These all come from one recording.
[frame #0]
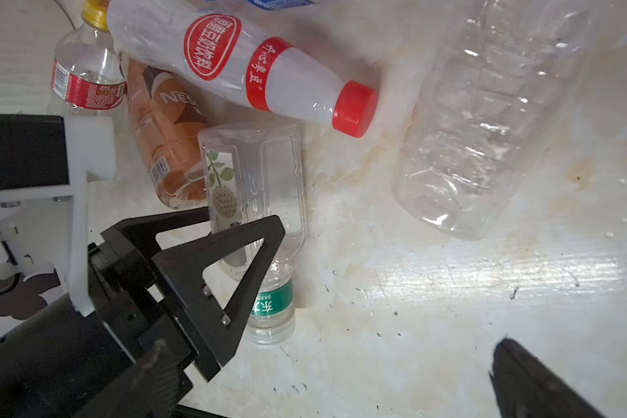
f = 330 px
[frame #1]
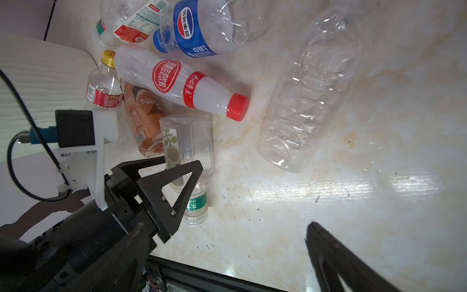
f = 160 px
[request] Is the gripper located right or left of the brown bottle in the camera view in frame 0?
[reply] right
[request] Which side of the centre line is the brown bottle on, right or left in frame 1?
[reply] left
